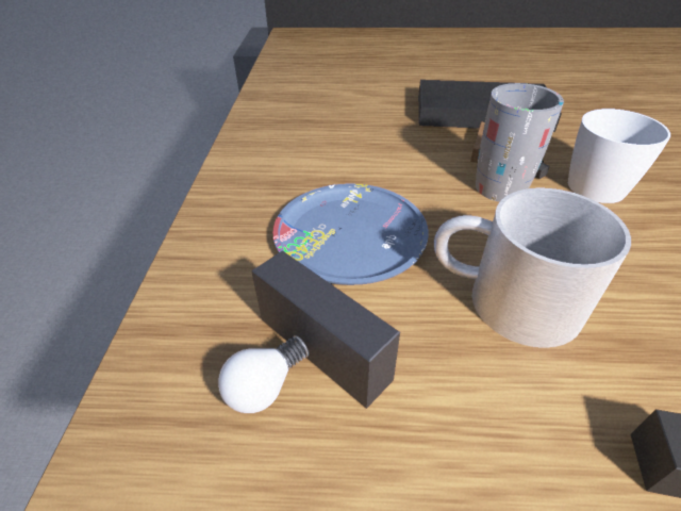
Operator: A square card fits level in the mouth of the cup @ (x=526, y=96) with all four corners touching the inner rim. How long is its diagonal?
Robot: ~5.4 centimeters.
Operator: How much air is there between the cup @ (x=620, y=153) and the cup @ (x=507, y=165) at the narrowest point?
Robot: ~3.3 centimeters.
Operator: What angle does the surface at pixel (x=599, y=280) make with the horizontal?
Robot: ~89°.
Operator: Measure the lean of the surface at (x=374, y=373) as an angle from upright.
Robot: ~0°.
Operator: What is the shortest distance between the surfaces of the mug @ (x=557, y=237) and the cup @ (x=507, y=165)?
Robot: ~8.7 centimeters.
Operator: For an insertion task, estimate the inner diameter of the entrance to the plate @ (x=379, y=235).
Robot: ~13.0 centimeters.
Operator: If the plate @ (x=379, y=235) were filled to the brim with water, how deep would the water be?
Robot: ~0.8 centimeters.
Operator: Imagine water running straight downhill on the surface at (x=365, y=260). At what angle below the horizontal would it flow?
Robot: ~0°.
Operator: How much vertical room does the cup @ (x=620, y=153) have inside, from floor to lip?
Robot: ~6.6 centimeters.
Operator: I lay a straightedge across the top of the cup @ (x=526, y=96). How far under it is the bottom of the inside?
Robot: ~8.9 centimeters.
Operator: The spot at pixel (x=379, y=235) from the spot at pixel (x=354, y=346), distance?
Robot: ~16.7 centimeters.
